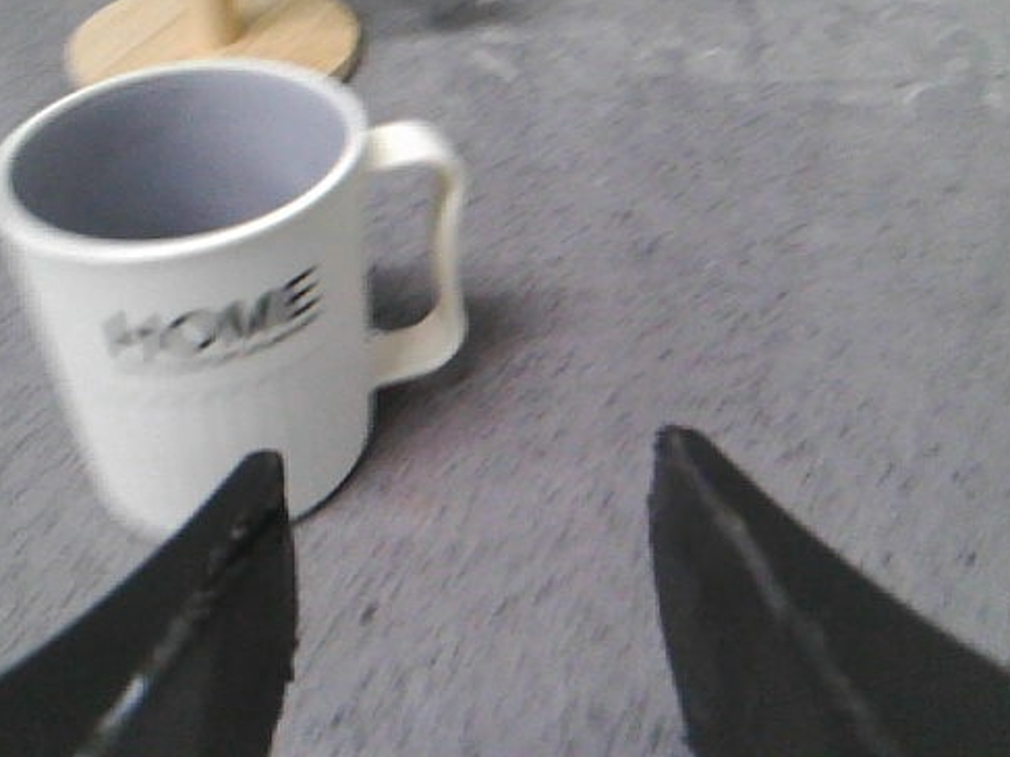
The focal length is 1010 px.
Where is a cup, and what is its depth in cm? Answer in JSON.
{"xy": [175, 212], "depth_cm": 26.2}
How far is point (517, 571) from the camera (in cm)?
24.4
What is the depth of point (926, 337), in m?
0.308
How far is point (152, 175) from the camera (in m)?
0.254
